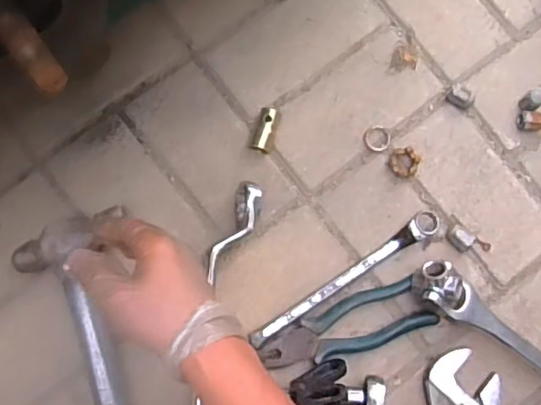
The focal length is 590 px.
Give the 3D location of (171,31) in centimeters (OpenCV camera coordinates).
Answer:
(-10.6, -18.3, 62.9)

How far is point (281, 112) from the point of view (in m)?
0.625

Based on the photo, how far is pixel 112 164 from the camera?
618 millimetres

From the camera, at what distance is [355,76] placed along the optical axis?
2.076 feet

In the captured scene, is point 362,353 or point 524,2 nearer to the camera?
point 362,353

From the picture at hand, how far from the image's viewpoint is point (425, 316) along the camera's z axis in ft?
1.890

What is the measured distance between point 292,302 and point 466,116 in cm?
27.4

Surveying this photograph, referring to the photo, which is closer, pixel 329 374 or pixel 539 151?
pixel 329 374

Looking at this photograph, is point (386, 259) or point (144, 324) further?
point (386, 259)

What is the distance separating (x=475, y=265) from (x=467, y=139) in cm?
13.5

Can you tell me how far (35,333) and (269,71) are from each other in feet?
1.181

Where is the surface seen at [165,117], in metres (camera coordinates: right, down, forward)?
(-0.110, -0.090, 0.622)

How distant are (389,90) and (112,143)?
300mm

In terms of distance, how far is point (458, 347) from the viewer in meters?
0.585

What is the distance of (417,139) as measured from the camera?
623 mm

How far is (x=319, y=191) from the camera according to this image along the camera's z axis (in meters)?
0.616

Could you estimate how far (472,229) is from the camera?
0.611 metres

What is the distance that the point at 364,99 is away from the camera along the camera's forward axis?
62.9 centimetres

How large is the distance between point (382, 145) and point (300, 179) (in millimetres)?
95

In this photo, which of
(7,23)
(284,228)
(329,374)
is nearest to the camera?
(7,23)

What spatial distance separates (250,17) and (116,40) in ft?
0.477

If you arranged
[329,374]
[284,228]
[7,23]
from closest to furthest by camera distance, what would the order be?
[7,23], [329,374], [284,228]

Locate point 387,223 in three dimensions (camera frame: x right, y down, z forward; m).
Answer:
(0.122, 0.021, 0.608)
